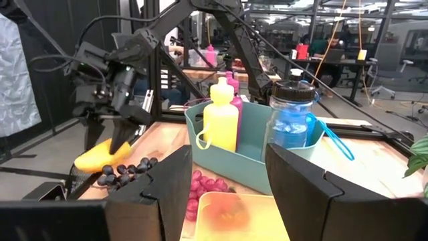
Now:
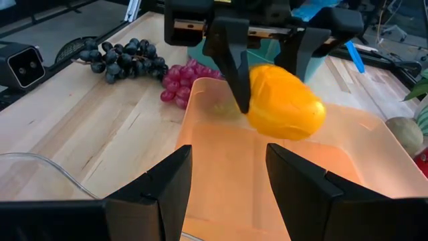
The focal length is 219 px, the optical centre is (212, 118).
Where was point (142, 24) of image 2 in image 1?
[150, 135]
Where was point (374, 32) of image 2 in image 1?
[364, 94]
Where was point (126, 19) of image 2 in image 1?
[137, 133]
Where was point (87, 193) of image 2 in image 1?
out of view
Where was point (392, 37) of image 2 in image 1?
[382, 96]
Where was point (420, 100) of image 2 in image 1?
[425, 168]
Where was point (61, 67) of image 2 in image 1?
[81, 193]
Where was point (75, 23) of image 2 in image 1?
hidden
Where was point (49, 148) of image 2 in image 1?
out of view
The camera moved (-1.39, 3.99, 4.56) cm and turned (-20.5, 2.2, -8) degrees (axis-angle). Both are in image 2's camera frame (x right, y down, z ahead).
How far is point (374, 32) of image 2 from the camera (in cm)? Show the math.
Match in image 1: (364, 94)
Lens distortion: small
With the camera's turn undone = (364, 94) rotated by (20.5, -2.2, 8) degrees = (372, 33)
Shift in x = 372 − 374 = -2 px, too small to triangulate
Estimated depth ≈ 373.2 cm
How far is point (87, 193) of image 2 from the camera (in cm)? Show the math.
Match in image 1: out of view, so can't triangulate
Estimated depth ≈ 21.1 cm
